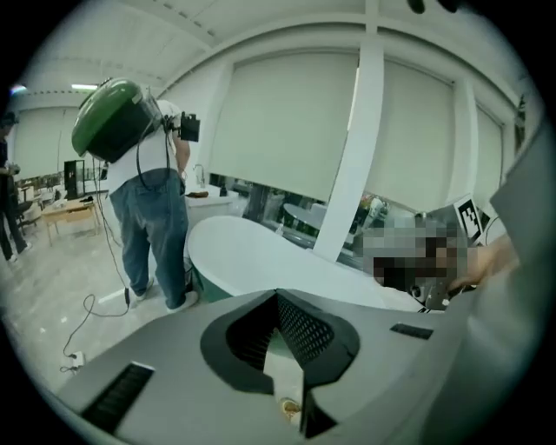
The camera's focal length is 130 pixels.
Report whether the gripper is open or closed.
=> The gripper looks open.
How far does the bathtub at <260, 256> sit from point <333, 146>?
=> about 1.099 meters
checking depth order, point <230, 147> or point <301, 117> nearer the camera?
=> point <301, 117>
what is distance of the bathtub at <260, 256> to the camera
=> about 1.086 meters
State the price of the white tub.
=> Can't tell from the photo.
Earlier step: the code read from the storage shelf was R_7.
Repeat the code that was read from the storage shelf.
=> The storage shelf code was R_7.
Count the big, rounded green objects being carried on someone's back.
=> There is one.
